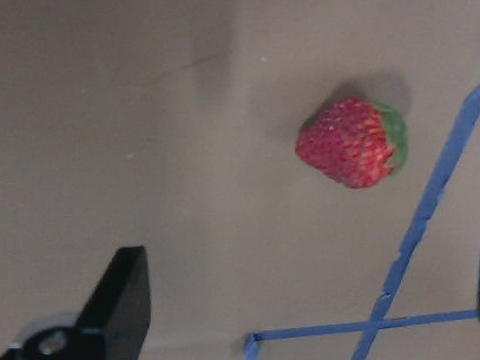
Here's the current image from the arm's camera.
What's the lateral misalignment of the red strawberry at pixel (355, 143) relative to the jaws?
Right by 16 millimeters
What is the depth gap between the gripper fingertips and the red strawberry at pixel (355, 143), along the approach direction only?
30 millimeters
